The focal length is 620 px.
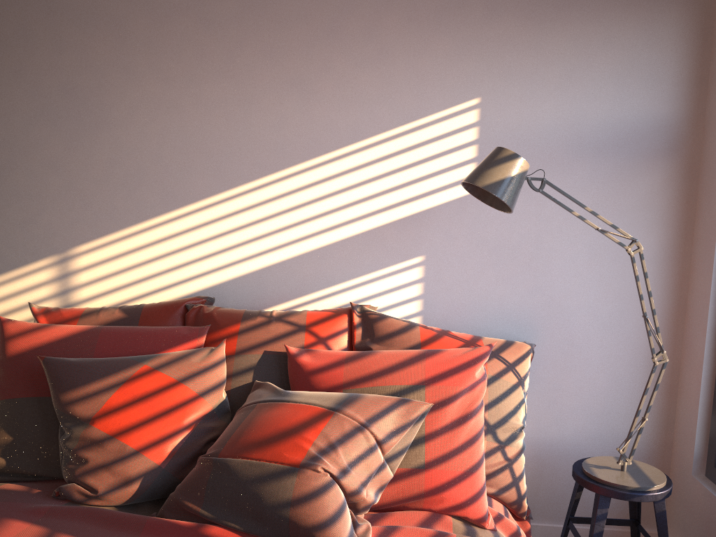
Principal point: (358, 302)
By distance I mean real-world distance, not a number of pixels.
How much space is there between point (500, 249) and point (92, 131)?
1.80 m

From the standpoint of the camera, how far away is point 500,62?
8.10ft

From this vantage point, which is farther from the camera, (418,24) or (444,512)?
(418,24)

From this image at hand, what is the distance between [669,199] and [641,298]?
0.59 metres

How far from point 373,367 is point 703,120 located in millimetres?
1642

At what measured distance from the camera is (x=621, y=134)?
2.47 meters

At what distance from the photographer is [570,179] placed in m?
2.50

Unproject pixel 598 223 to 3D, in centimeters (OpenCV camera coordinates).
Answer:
(98, -32, 252)

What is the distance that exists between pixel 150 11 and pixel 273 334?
145 centimetres

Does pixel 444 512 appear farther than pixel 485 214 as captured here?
No

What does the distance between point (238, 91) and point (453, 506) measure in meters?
1.83

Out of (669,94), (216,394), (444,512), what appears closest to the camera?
(444,512)

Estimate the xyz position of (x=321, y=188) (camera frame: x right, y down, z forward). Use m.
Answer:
(-0.15, -0.48, 2.59)

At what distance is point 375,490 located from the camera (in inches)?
70.3

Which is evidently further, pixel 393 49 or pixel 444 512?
pixel 393 49

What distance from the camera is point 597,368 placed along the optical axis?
2.59 m

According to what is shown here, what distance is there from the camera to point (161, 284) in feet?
8.87

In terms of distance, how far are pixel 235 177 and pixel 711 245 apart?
1901 mm

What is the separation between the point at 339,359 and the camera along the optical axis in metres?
2.15

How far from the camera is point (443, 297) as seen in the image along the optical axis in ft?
8.56

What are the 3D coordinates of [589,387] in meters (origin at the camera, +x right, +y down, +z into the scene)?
(0.97, 0.36, 2.60)

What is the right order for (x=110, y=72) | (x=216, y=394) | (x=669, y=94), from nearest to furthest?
1. (x=216, y=394)
2. (x=669, y=94)
3. (x=110, y=72)

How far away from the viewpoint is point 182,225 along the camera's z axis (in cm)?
266
